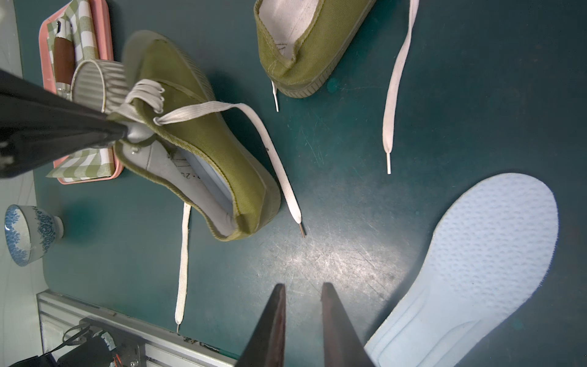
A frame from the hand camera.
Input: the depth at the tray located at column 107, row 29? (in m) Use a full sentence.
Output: Measured from the camera, the tray located at column 107, row 29 is 0.351m away.
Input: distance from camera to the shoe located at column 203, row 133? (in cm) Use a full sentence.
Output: The shoe located at column 203, row 133 appears at a camera distance of 20.2cm.
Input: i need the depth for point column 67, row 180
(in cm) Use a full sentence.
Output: Looking through the camera, point column 67, row 180 is about 40.1cm away.
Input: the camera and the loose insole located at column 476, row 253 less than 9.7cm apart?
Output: No.
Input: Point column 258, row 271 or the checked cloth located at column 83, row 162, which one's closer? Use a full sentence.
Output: Comparing the checked cloth located at column 83, row 162 and point column 258, row 271, the smaller distance from the camera belongs to point column 258, row 271.
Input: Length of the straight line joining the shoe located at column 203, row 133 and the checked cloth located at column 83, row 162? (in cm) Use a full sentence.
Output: The checked cloth located at column 83, row 162 lies at a distance from the shoe located at column 203, row 133 of about 35.7cm.
